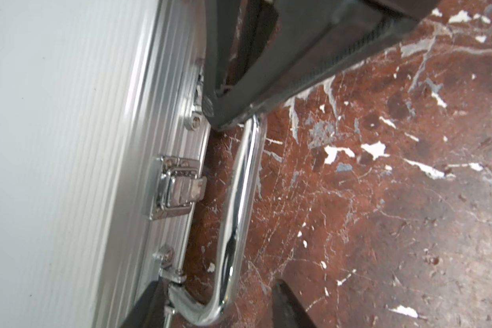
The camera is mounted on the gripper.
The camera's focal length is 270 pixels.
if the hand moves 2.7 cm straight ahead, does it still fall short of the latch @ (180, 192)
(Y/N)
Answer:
Y
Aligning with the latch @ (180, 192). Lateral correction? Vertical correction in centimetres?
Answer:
1.9 cm left and 0.4 cm up should do it.
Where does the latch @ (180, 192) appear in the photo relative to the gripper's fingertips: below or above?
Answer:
The latch @ (180, 192) appears above the gripper's fingertips in the photo.
